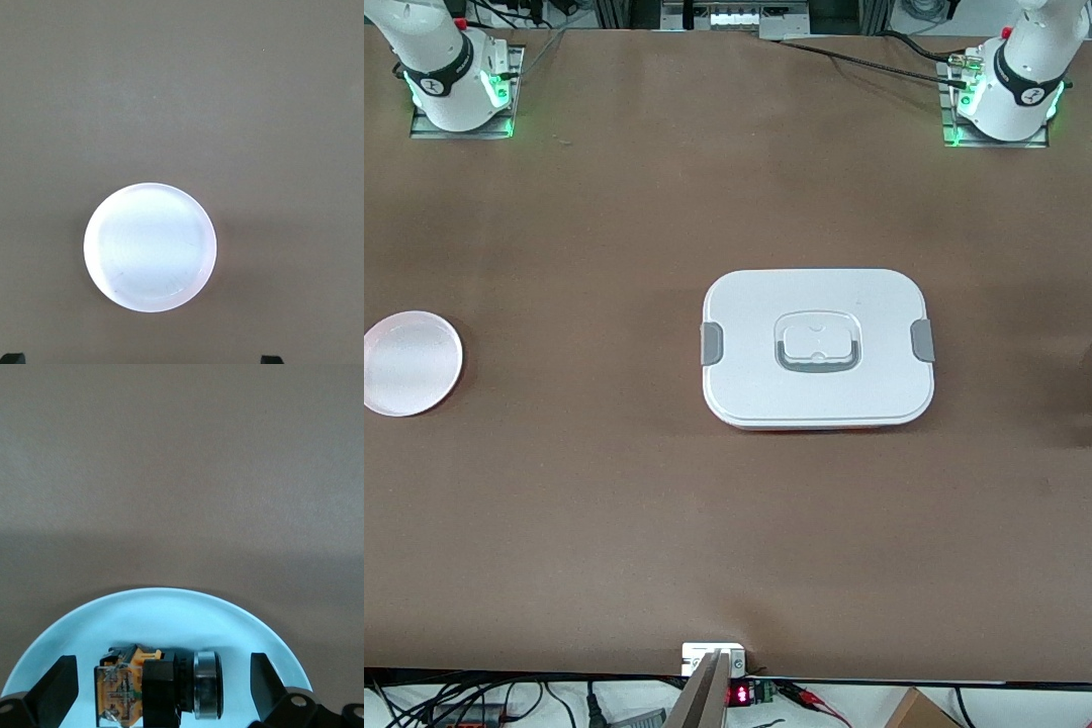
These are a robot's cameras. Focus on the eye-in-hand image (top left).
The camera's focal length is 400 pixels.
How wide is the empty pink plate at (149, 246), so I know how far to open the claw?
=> 18.5 centimetres
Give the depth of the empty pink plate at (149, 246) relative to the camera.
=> 56.8 centimetres
